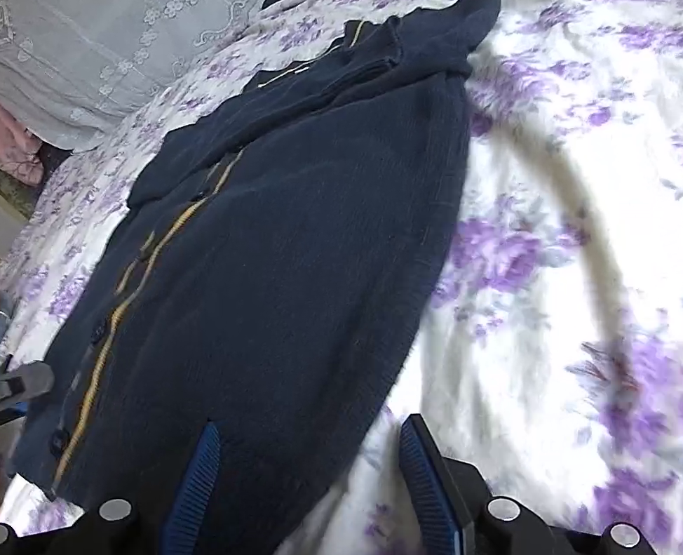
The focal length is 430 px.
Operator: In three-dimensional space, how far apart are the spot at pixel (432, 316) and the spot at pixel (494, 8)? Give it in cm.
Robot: 23.7 cm
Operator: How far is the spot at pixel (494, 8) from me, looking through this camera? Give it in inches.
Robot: 9.4 in
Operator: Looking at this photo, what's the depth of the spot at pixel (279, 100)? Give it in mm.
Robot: 306 mm
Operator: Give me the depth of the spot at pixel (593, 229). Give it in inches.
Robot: 4.4 in
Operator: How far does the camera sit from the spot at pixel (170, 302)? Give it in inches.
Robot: 7.0 in
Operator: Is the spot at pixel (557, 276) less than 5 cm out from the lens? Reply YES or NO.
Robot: NO
